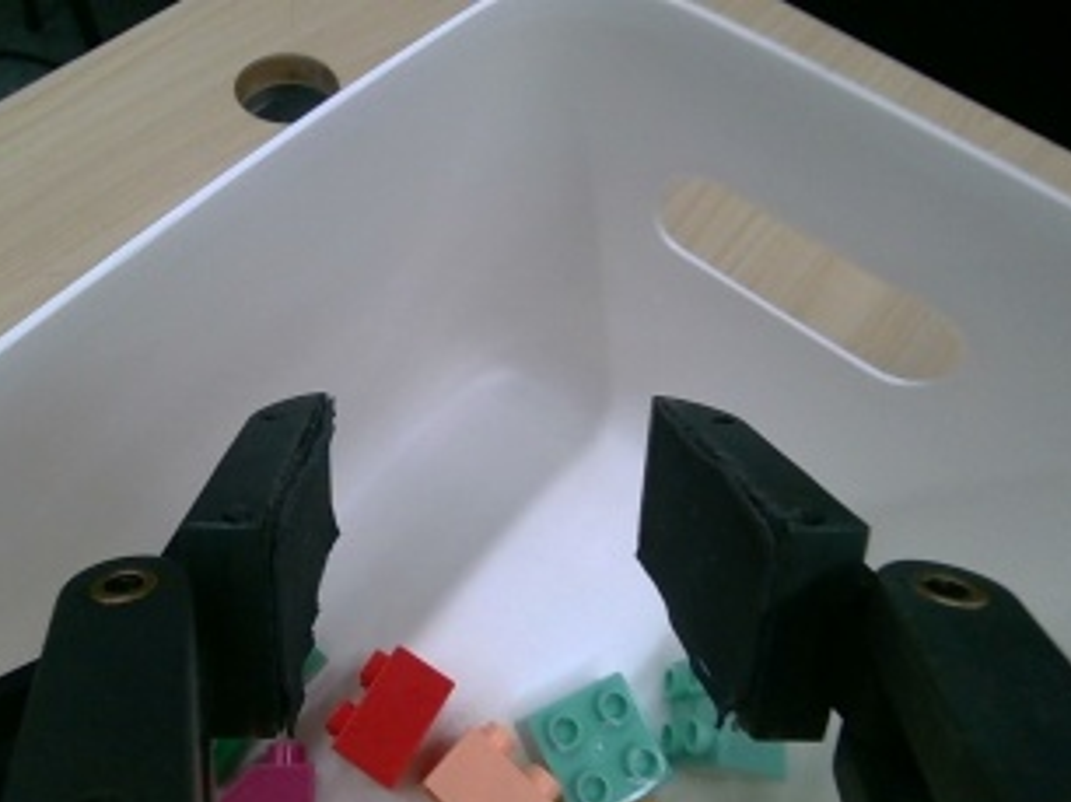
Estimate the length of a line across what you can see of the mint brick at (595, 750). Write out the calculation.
True size ≈ 3.0 cm
Endpoints: (555, 774), (646, 722)
Size in the image = √((646 − 555)² + (774 − 722)²) = 105 px
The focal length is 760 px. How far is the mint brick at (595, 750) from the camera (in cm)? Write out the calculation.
Depth = focal length × true size / size in the image = 760 × 3.0 / 105 = 21.7 cm
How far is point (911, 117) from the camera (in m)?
0.155
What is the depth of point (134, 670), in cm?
6.0
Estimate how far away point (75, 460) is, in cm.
14.4
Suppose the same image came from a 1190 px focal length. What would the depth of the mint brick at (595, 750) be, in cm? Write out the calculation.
Depth = focal length × true size / size in the image = 1190 × 3.0 / 105 = 34.0 cm
